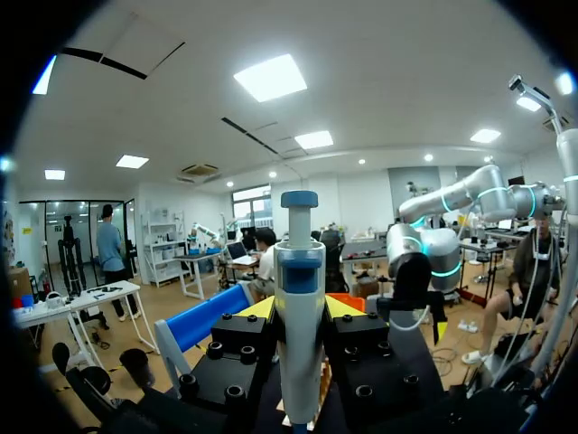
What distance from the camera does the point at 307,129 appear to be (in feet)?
9.354

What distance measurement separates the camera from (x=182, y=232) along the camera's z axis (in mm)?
4504

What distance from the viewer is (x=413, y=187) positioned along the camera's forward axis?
2137 millimetres

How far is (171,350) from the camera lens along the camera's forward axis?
0.743 feet

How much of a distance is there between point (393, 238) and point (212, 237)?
2.900m

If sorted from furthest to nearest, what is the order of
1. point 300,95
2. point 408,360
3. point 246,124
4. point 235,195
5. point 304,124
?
point 235,195, point 304,124, point 246,124, point 300,95, point 408,360

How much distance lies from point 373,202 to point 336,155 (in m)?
1.963

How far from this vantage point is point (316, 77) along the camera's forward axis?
5.169 feet

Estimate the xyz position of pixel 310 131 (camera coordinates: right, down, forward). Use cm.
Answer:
(19.4, -158.3, 292.9)

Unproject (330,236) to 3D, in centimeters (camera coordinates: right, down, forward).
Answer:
(59.2, 18.3, 347.9)

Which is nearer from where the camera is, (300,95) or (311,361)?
(311,361)

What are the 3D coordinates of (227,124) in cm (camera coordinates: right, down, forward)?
(-100.7, -143.9, 229.9)

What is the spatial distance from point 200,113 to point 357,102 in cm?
202.4

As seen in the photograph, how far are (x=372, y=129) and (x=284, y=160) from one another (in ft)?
6.732

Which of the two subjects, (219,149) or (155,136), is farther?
(219,149)

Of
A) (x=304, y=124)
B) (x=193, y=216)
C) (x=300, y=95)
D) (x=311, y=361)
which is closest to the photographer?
(x=311, y=361)

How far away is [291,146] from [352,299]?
3323 mm

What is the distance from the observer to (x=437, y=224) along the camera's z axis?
80.68 inches

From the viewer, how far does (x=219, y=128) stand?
2371 mm

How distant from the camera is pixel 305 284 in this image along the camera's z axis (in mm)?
85

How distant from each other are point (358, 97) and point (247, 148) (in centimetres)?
219.3

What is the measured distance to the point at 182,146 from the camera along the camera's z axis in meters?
2.581

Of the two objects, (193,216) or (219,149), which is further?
(193,216)
